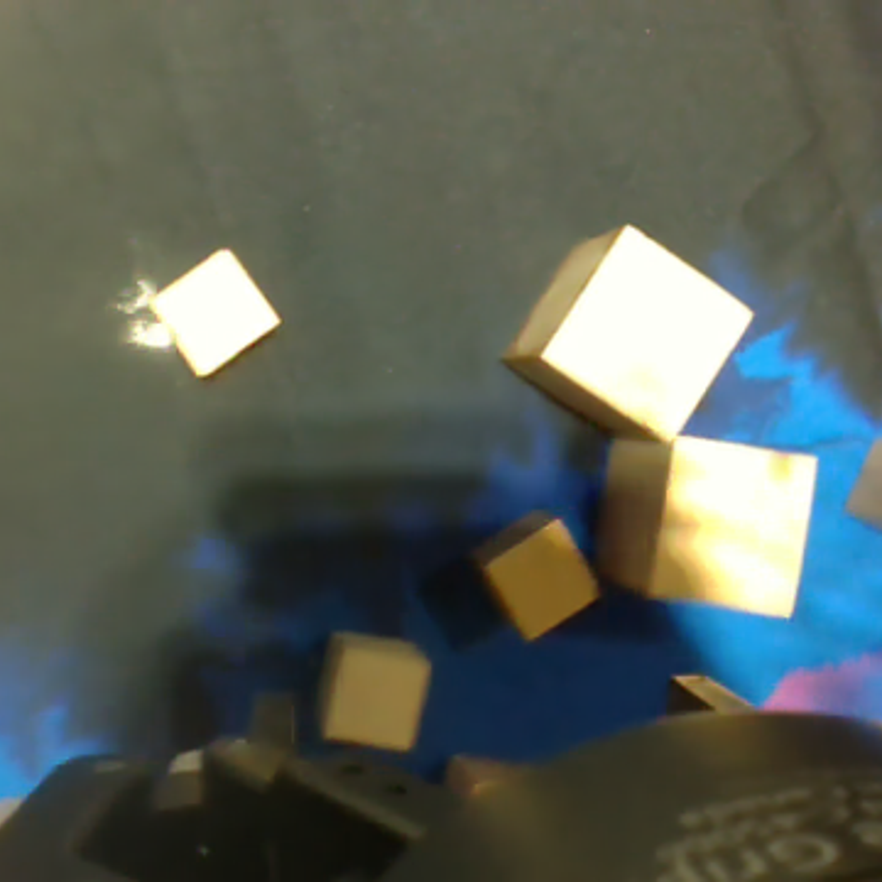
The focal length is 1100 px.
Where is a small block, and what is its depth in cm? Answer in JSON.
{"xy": [211, 307], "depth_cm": 35.5}
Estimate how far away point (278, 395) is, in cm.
38.7
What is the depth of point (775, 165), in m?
0.40
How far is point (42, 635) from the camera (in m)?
0.38
